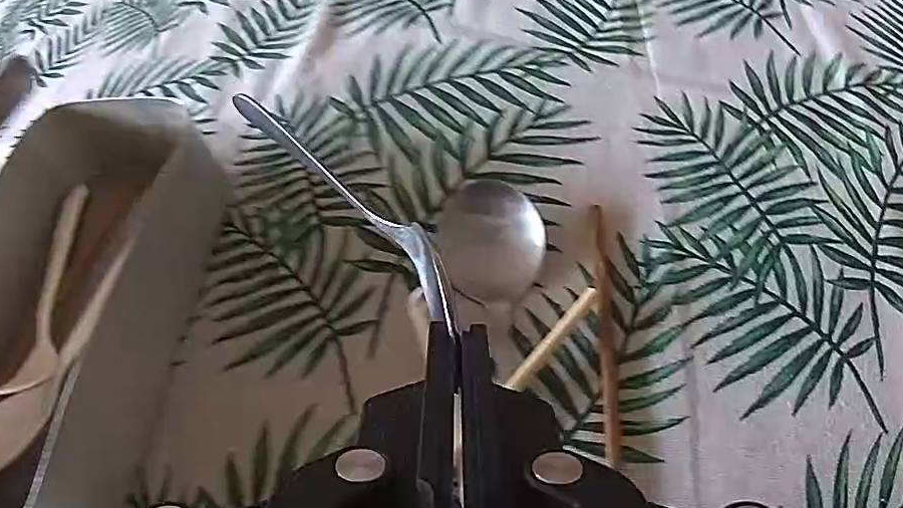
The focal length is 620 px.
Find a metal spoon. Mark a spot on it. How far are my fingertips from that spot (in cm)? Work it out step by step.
Where the fingertips would meet: at (460, 362), depth ≈ 12.9 cm
Metal spoon: at (490, 227), depth ≈ 24.6 cm
Ahead = object depth - fingertip depth = 24.6 - 12.9 = 11.7 cm
Right of the fingertips ≈ 1.3 cm
Down from the fingertips ≈ -2.2 cm
Straight-line distance = sqrt(ahead^2 + right^2 + down^2) = sqrt(11.7^2 + 1.3^2 + (-2.2)^2) = 12.0 cm
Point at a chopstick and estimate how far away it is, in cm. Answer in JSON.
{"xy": [601, 250], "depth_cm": 24.6}
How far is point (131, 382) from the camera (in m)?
0.214
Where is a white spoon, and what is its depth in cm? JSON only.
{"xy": [38, 367], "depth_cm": 23.9}
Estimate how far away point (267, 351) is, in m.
0.241
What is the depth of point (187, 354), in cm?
24.5
